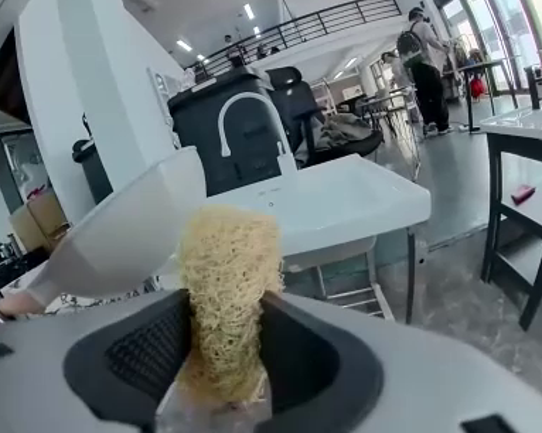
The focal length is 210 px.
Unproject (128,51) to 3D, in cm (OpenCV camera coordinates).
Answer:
(-56.7, -68.0, 59.6)

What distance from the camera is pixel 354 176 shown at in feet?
2.089

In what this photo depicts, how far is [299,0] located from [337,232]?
269.47 inches

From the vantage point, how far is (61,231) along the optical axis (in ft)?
3.441

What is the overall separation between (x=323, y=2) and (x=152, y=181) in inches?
280.70

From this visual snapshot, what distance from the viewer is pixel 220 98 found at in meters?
0.923

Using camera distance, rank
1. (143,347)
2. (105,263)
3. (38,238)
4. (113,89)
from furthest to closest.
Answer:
(38,238) > (113,89) > (105,263) > (143,347)

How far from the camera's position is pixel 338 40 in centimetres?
445.4

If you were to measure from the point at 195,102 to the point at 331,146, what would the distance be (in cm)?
93.9

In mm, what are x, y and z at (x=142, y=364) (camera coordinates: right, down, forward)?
(-44, 56, 62)

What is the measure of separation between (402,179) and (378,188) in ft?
0.186

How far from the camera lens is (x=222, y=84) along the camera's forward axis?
87.2 centimetres

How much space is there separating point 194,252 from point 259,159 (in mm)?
989

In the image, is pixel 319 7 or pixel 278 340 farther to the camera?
pixel 319 7

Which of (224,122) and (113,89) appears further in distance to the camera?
(224,122)

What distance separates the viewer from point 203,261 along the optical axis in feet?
0.304

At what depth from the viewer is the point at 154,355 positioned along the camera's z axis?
2.74 inches

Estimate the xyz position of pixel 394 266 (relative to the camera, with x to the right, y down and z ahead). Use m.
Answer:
(0.573, 0.239, 0.963)

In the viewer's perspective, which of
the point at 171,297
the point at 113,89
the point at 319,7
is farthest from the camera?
the point at 319,7

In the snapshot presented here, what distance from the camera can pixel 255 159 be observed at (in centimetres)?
103.4

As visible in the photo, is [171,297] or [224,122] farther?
[224,122]

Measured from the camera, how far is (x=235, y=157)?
1032mm

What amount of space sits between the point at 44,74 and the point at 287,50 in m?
5.591
